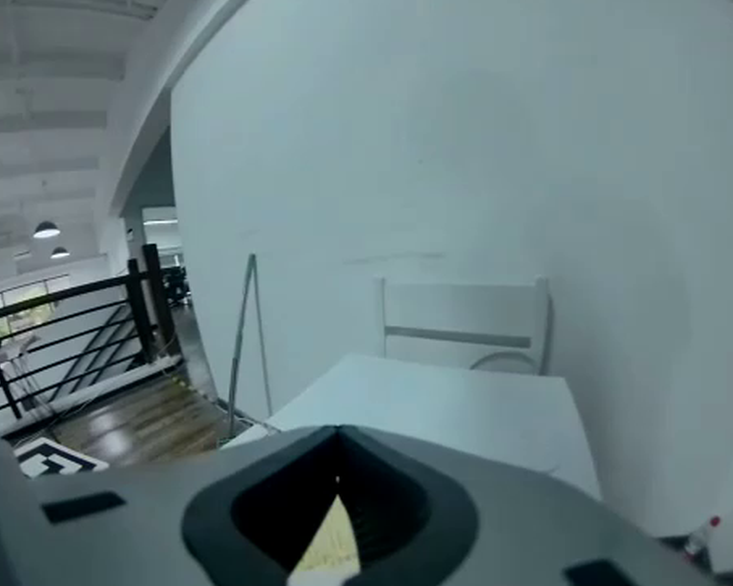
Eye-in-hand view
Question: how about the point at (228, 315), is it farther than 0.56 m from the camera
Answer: Yes.

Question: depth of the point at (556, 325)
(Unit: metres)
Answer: Around 0.407 m.

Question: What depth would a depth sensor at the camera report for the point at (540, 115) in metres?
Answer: Around 0.348 m.

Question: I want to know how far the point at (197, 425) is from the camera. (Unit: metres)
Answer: Around 1.274 m.

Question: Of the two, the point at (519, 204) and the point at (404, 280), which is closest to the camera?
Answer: The point at (519, 204).

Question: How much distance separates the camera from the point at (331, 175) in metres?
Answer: Around 0.587 m.

